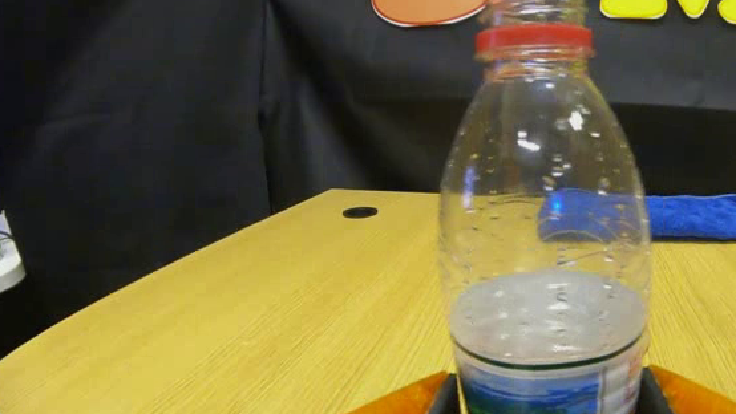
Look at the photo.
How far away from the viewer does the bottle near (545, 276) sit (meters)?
0.093 metres

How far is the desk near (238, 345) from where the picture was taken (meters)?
0.303 metres

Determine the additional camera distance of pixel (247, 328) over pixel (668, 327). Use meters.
0.091 metres

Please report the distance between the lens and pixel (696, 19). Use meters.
0.449 metres

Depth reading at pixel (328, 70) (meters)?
0.807 metres

